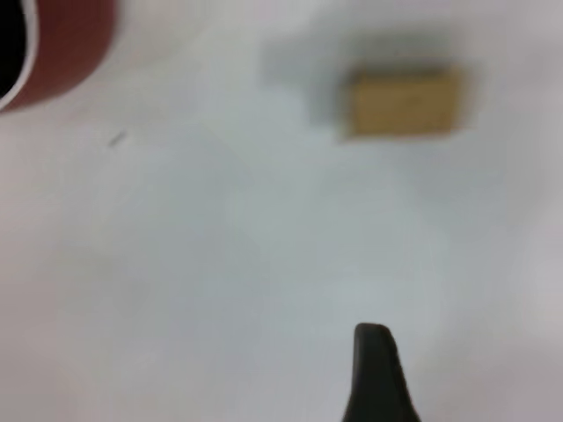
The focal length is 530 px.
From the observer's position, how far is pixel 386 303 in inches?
14.95

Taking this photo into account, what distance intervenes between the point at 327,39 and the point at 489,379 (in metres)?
0.276

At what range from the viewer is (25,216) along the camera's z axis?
367mm

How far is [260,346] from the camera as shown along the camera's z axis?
401mm

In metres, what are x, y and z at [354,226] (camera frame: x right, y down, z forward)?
(0.051, 0.007, 0.355)

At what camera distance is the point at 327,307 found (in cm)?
38.4

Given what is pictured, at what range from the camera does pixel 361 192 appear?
345 mm

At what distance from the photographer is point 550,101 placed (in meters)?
0.311

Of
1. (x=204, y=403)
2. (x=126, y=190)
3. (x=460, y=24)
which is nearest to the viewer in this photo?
(x=460, y=24)

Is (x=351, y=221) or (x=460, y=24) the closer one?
(x=460, y=24)

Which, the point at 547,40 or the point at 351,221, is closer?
the point at 547,40

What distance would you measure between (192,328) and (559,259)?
259 mm

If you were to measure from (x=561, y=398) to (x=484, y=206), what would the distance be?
7.05 inches

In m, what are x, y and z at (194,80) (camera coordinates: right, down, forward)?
(-0.049, -0.080, 0.318)

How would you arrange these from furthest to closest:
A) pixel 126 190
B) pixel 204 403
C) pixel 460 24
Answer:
pixel 204 403 → pixel 126 190 → pixel 460 24

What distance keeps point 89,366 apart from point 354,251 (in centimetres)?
22.4

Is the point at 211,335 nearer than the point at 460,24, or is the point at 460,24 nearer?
the point at 460,24

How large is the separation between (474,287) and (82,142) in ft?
0.912

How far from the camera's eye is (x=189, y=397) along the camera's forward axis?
42.2 cm

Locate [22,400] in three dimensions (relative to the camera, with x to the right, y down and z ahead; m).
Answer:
(-0.203, 0.148, 0.432)

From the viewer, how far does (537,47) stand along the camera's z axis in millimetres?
296

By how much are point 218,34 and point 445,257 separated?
204 millimetres

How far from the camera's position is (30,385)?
42.6 centimetres
